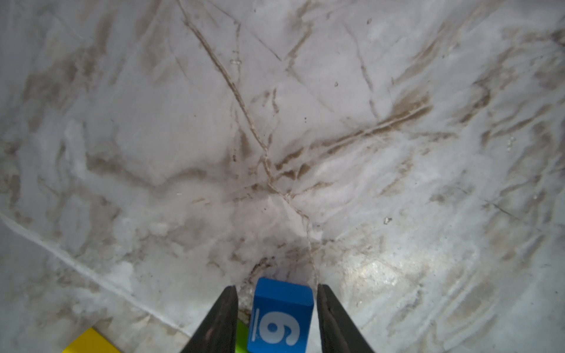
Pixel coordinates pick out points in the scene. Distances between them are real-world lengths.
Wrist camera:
> What is the direct line distance between pixel (257, 185) and pixel (117, 244)? Tell me briefly.
Straight line: 9.1 cm.
> the depth at pixel (84, 32)? Answer in a sentence.
I'd estimate 10.4 cm.
> I need the actual distance from pixel (84, 32) to pixel (299, 322), not the on-screen one. Tell me briefly.
Approximately 17.8 cm.
> Based on this photo, what's the distance between pixel (370, 286) and pixel (173, 248)? Answer in a sentence.
I'd say 11.2 cm.
> please estimate depth for pixel (337, 189)
Tell me briefly.
Maybe 10.3 cm.
> Estimate the camera's range to pixel (299, 322). Answer in a sentence.
That's 9.9 cm.
> How much distance separates the camera from pixel (257, 185)? Tell me briefly.
About 10.6 cm from the camera.
> Camera distance of pixel (117, 244)? Answer in a sentence.
The camera is 11.8 cm from pixel (117, 244).
